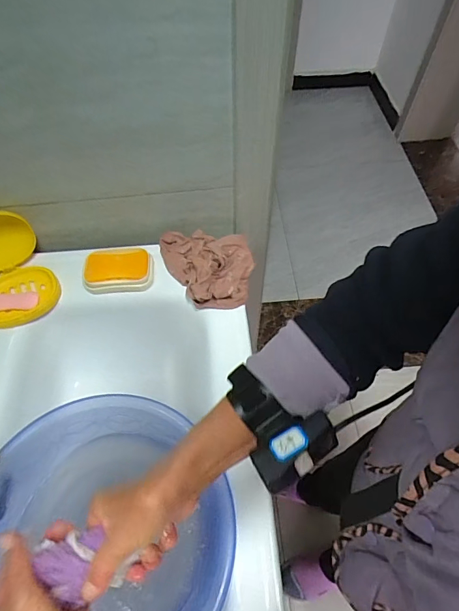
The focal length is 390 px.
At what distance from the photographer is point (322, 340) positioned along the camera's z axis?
313mm

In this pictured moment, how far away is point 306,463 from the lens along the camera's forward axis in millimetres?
301

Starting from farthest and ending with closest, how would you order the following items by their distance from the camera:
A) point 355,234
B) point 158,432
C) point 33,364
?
point 355,234 → point 33,364 → point 158,432

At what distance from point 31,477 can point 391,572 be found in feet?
1.587

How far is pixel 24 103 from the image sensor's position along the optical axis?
514 mm

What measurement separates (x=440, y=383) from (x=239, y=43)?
0.464m

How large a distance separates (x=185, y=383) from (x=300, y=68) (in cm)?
200.5

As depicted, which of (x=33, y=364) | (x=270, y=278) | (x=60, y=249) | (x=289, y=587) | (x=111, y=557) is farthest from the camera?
(x=270, y=278)

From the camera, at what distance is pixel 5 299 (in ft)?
2.119

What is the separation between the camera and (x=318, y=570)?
103.6 cm

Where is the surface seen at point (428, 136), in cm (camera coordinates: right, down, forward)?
(105.2, -89.7, 206.0)

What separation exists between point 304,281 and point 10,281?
3.682ft

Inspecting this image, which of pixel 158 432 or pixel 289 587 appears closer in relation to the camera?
pixel 158 432

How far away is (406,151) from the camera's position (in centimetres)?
198.9

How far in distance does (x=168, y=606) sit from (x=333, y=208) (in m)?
1.638

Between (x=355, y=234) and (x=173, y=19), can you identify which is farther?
(x=355, y=234)

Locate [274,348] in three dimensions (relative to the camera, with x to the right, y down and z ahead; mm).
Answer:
(39, 38, 339)

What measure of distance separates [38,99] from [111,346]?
1.256ft

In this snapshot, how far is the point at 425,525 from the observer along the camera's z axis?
21.8 cm

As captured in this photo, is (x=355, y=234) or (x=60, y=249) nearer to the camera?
(x=60, y=249)

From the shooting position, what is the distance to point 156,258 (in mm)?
683

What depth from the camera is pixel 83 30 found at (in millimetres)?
451

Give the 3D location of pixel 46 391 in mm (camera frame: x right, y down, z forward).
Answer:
(-306, 145, 651)
